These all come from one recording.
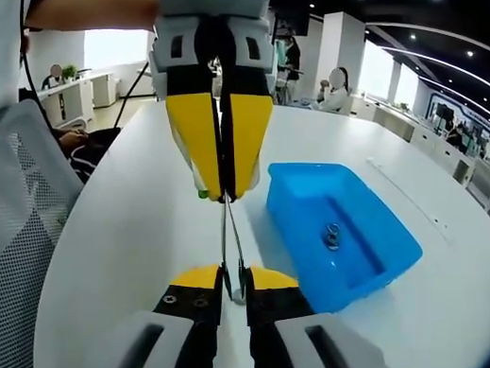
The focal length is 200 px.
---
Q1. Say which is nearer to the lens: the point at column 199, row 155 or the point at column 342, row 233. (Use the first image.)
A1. the point at column 199, row 155

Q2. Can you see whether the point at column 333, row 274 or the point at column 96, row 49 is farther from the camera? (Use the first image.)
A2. the point at column 96, row 49

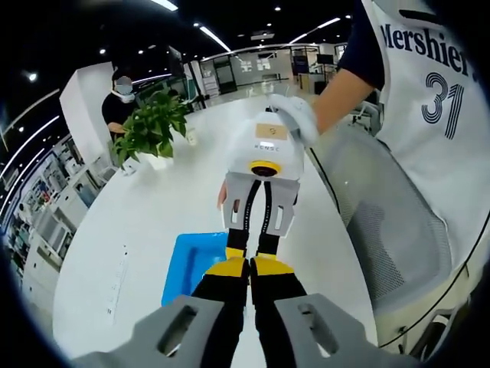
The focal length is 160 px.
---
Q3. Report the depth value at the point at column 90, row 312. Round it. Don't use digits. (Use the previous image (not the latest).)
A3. ten centimetres

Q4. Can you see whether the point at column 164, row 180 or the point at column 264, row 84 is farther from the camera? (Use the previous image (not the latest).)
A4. the point at column 164, row 180

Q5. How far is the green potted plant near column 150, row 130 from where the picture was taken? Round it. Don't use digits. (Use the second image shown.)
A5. forty-nine centimetres

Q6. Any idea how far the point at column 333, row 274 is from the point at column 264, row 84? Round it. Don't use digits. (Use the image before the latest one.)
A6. thirteen centimetres

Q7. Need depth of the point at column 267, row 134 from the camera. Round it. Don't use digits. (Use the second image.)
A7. twelve centimetres

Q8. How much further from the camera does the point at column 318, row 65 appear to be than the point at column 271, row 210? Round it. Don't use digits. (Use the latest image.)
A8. three hundred fifty-eight centimetres

